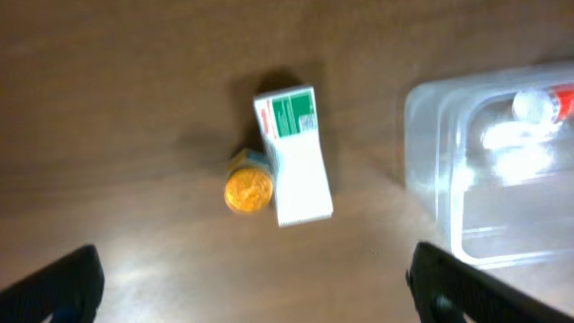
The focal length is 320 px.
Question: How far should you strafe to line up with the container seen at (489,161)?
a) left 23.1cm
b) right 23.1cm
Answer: b

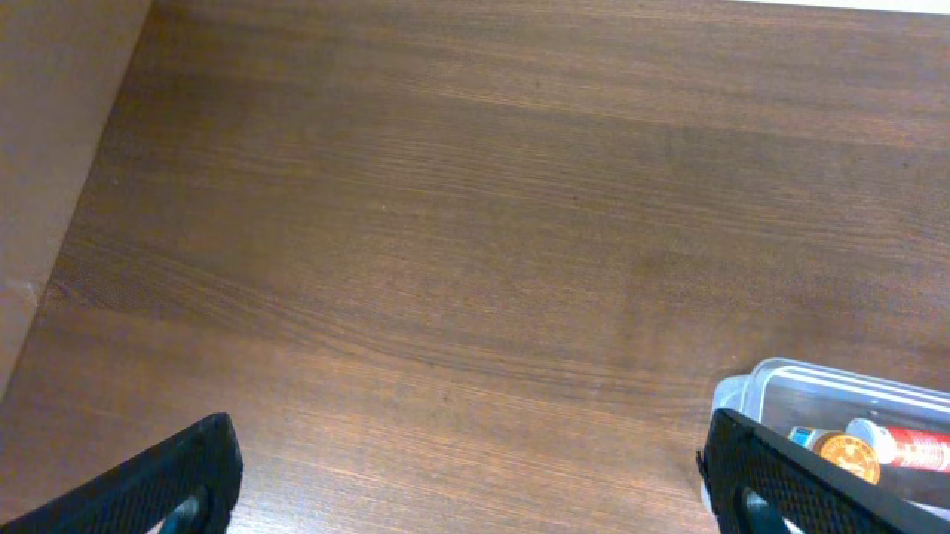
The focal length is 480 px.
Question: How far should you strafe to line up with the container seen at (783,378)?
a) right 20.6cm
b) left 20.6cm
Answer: a

